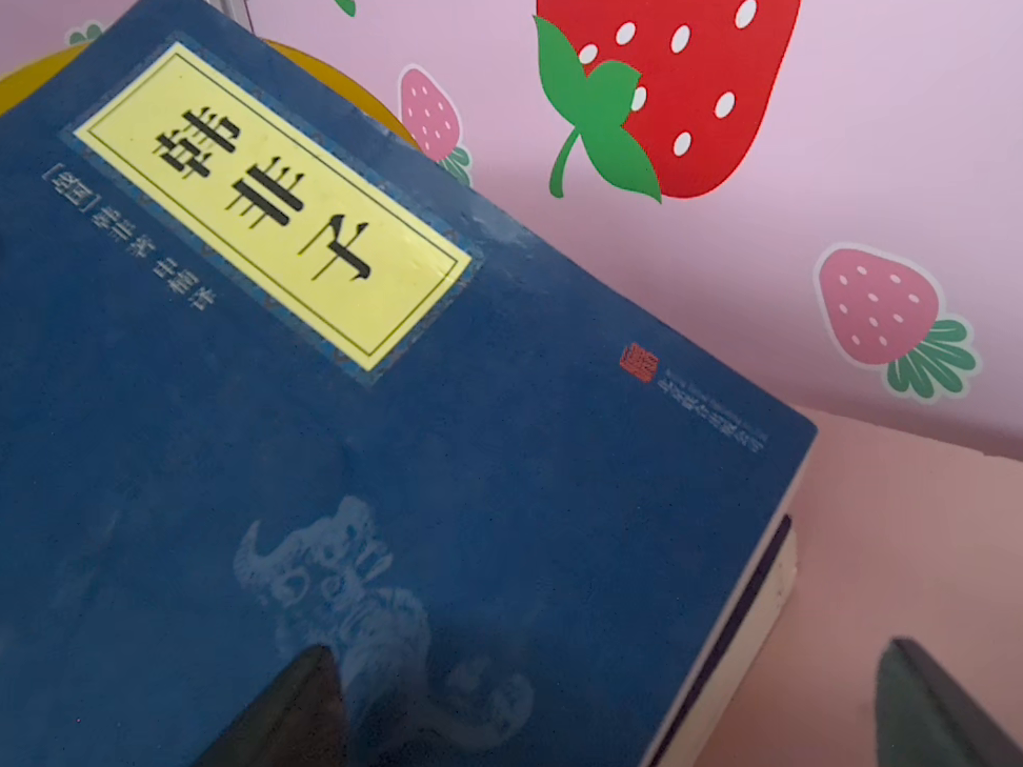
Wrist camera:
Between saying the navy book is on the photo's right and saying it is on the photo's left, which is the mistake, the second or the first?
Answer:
the first
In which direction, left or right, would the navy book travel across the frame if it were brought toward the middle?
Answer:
right
